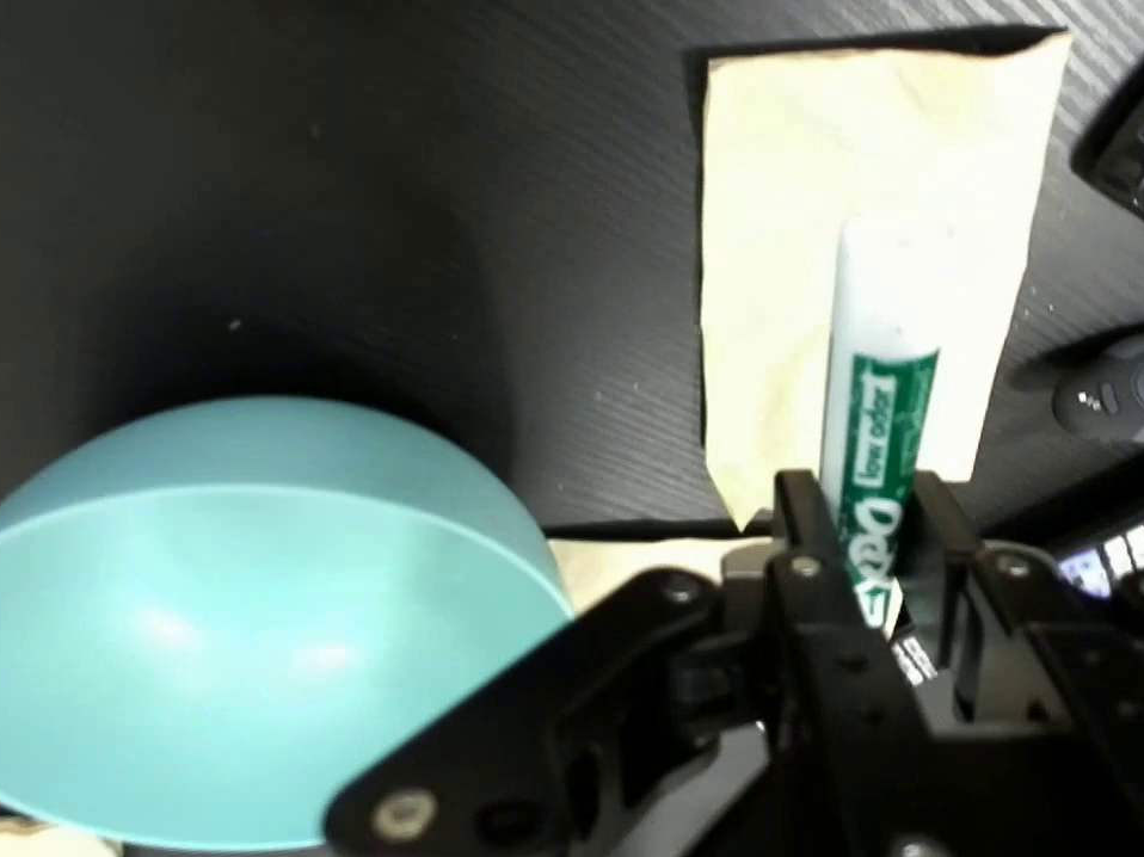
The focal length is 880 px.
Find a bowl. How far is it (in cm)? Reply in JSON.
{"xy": [262, 577], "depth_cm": 29.6}
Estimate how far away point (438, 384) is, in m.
0.27
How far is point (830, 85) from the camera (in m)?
0.23
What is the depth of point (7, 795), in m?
0.24
